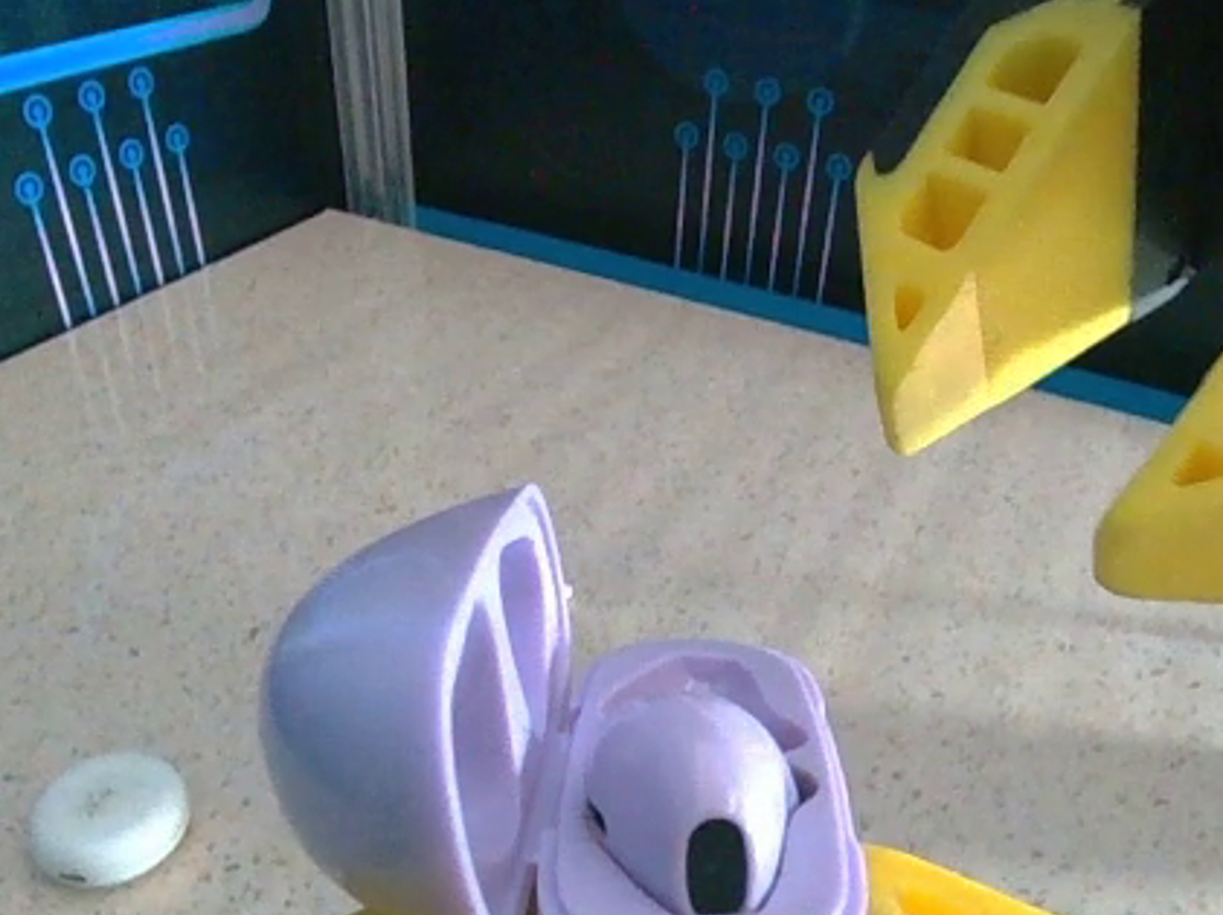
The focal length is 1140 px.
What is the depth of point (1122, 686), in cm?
47.9
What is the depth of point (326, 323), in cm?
70.6
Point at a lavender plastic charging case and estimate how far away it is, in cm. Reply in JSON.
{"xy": [431, 745], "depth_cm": 5.9}
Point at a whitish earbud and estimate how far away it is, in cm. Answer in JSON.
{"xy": [689, 782], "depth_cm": 6.5}
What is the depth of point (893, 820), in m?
0.413
